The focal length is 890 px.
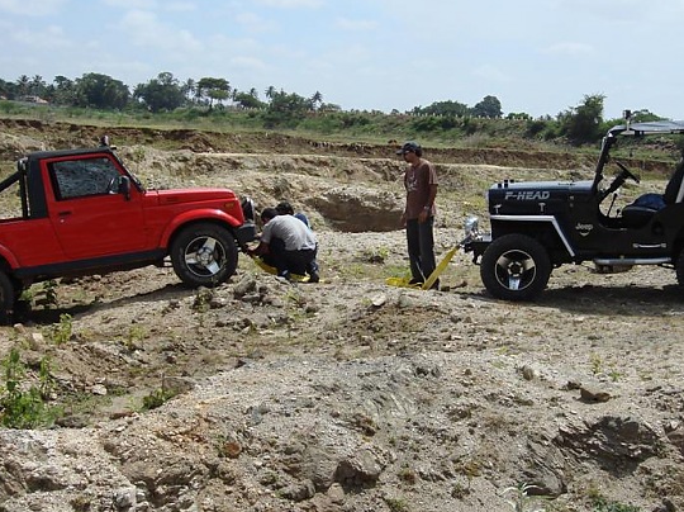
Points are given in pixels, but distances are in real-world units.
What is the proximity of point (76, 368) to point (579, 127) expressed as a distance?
135 feet

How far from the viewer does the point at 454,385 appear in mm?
6878

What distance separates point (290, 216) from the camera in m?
11.6

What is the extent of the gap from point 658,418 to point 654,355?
145cm

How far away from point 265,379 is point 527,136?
4299 centimetres

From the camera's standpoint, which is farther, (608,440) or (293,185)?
(293,185)

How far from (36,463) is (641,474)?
401 cm

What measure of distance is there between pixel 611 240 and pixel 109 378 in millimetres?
6071

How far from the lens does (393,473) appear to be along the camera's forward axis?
19.8 ft

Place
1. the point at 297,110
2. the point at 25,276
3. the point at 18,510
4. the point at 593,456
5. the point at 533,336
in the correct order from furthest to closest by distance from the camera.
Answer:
the point at 297,110 → the point at 25,276 → the point at 533,336 → the point at 593,456 → the point at 18,510

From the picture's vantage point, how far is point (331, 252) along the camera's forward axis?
15660 mm

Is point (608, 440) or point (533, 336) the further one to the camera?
point (533, 336)

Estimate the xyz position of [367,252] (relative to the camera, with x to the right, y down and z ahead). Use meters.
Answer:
(0.46, -0.06, 15.48)

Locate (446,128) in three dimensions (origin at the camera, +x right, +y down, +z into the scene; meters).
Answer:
(5.75, -7.01, 48.60)

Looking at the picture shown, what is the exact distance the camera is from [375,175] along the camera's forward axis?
87.7 feet

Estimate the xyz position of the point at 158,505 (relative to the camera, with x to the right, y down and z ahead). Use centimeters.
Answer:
(-111, 151, 545)

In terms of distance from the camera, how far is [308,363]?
7551 mm

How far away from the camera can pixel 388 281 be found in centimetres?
1136

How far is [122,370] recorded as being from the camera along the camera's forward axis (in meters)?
8.30

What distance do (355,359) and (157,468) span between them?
2.49 meters

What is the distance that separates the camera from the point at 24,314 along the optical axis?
11024mm

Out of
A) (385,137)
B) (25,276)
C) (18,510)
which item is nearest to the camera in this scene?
(18,510)

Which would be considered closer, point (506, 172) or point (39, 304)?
point (39, 304)
